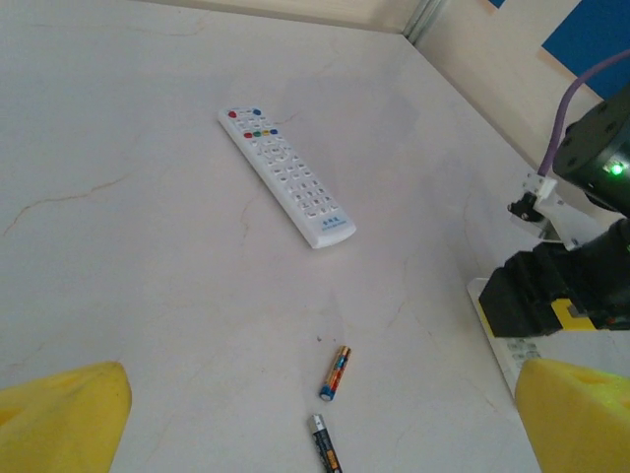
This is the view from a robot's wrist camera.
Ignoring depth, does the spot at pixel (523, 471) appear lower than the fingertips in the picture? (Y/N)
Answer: Y
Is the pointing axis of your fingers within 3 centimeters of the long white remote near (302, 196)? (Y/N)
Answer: N
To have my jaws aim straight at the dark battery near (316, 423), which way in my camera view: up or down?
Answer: Down
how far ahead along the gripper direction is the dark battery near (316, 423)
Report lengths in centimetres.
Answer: 10.6 centimeters
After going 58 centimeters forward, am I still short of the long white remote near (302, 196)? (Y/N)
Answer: N
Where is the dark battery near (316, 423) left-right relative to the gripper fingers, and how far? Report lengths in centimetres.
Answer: 0.2 centimeters to the left
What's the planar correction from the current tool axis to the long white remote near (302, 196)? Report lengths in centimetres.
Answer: 1.5 centimeters to the left, 4.9 centimeters down
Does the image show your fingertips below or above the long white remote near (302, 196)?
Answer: Below
